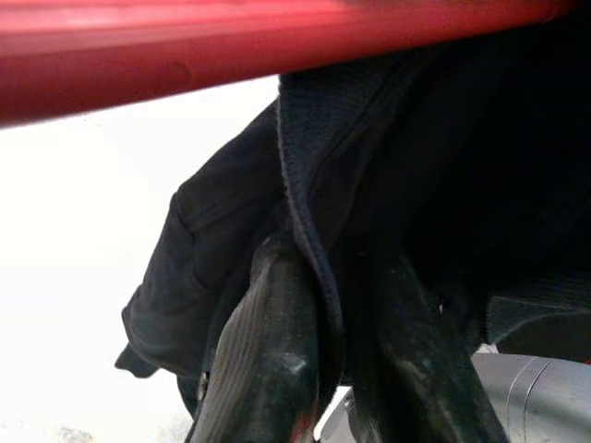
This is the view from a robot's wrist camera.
[request] distance from camera to the spot at (573, 427)? Reply in plain English.
[reply] It's roughly 251 mm from the lens.
[request] Can you see whether the spot at (576, 377) or the spot at (339, 142) is farther from the camera? Reply in plain English.
[reply] The spot at (576, 377) is more distant.
[request] Check which of the spot at (133, 35) and the spot at (320, 167) is farther from the camera. Reply in plain English.
[reply] My answer is the spot at (320, 167).
[request] Find the distance between the spot at (180, 84) and the camera. Reply in plain English.
[reply] Roughly 58 mm from the viewpoint.
